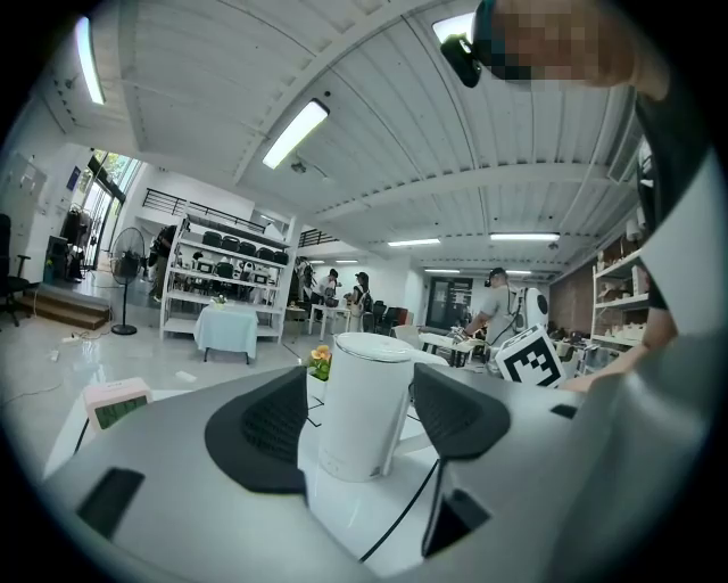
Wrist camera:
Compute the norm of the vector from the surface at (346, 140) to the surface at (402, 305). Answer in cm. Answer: Approximately 412 cm
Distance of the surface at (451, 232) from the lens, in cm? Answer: Approximately 346 cm
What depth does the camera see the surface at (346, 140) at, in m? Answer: Approximately 1.65 m
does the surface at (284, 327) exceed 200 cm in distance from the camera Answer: Yes
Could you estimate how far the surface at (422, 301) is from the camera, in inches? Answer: Approximately 211 in
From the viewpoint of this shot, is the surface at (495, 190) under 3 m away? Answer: Yes
